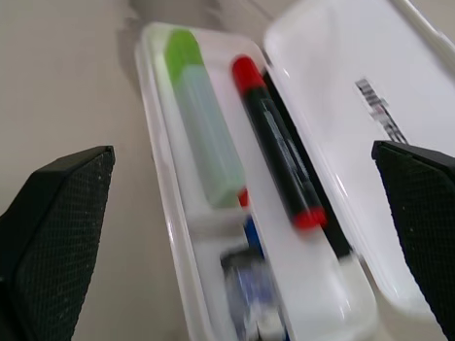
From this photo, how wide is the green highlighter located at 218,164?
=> 0.9 inches.
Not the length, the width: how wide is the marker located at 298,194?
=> 0.7 inches.
